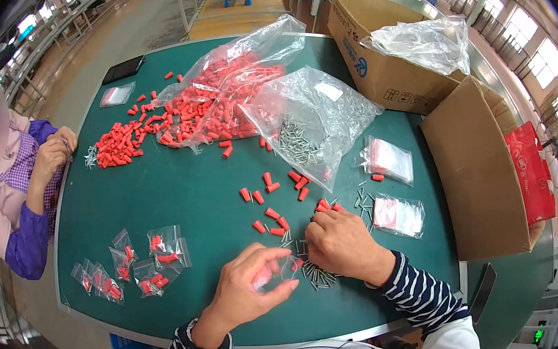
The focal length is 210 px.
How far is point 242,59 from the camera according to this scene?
0.439 m

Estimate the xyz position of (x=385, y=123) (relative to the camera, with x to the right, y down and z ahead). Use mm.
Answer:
(245, -121, 433)

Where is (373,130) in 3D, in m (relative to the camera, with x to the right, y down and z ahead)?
(0.205, -0.099, 0.423)

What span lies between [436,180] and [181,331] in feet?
1.895

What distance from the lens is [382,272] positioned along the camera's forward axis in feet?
0.764

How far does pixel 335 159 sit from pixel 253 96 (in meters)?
0.190

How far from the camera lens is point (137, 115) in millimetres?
414

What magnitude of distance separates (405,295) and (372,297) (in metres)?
0.085

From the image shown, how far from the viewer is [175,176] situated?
0.366 m

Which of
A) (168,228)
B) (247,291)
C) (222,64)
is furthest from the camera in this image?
(222,64)

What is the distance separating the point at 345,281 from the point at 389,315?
0.365ft

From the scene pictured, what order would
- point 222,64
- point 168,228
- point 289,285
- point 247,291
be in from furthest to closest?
point 222,64
point 168,228
point 289,285
point 247,291

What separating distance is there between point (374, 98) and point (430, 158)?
0.644 feet

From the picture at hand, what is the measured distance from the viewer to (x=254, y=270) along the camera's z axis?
228 millimetres

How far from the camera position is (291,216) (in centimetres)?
34.4

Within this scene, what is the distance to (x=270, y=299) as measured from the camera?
22.2 centimetres

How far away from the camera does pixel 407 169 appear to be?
0.377 meters

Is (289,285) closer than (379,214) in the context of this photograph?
Yes

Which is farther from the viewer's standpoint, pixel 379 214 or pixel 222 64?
pixel 222 64

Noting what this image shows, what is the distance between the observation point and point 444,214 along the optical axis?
0.356 m

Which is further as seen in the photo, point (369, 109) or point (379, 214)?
point (369, 109)

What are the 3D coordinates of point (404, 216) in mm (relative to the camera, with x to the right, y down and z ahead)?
(237, 75, 341)

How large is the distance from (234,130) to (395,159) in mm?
318
